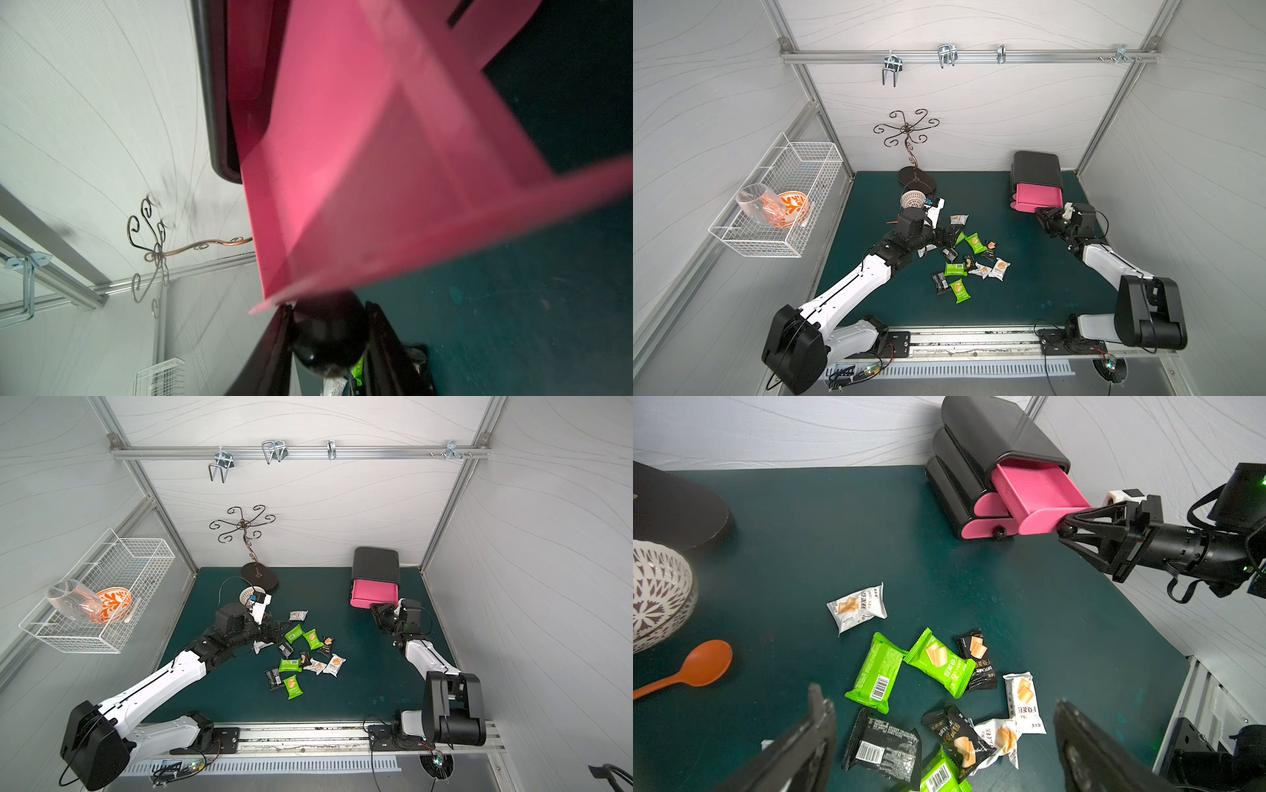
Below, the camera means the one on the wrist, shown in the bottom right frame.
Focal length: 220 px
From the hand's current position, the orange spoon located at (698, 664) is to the left.
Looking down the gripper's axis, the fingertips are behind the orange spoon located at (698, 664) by 0.10 m.
